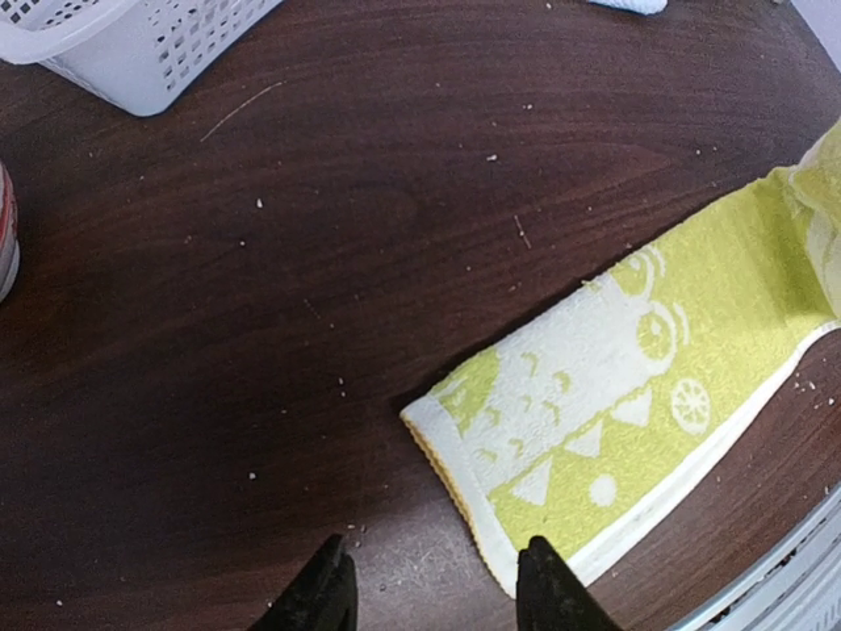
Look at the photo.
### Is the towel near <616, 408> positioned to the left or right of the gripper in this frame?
Hmm, right.

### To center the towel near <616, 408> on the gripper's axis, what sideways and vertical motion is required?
Shift 8.9 centimeters to the right and 3.2 centimeters down.

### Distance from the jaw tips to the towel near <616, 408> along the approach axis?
Still 10.7 centimeters.

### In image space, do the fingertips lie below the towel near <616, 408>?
Yes.

